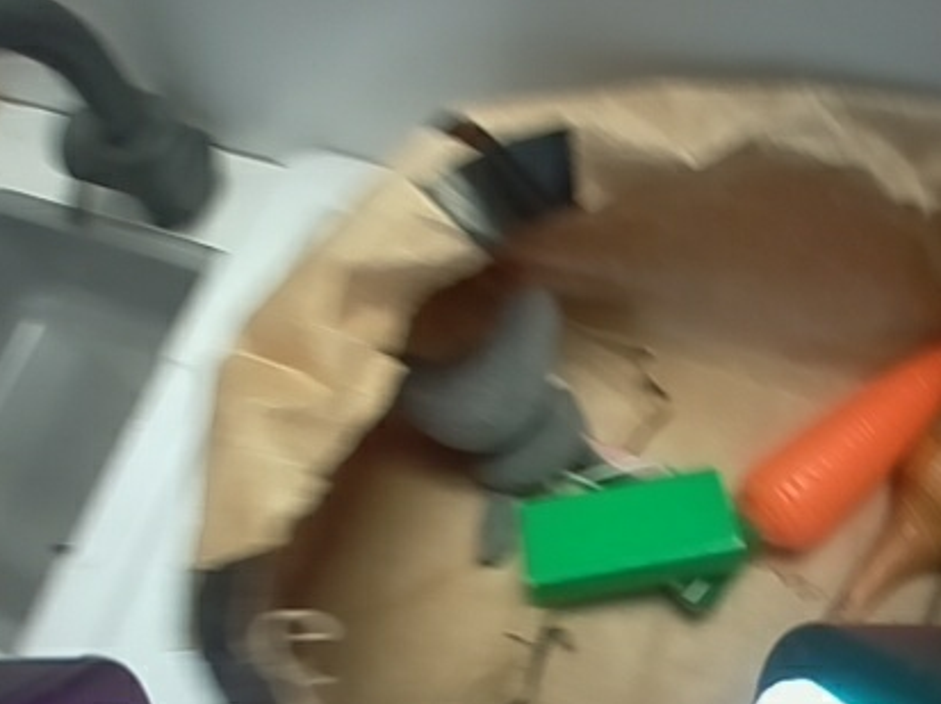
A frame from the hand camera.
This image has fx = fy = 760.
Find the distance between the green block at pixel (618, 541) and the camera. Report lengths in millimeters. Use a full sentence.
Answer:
From the lens, the green block at pixel (618, 541) is about 213 millimeters away.
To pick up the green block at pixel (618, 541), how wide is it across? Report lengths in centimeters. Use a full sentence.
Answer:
From the image, the width of the green block at pixel (618, 541) is estimated at 3.1 centimeters.
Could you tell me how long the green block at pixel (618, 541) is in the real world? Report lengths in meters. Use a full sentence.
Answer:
At full length, the green block at pixel (618, 541) measures close to 0.060 meters.
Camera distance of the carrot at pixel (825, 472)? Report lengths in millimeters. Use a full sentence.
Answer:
Measured from the camera, the carrot at pixel (825, 472) is 213 millimeters away.
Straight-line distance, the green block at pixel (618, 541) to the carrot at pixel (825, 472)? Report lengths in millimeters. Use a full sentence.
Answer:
From the green block at pixel (618, 541) to the carrot at pixel (825, 472) it is 64 millimeters.
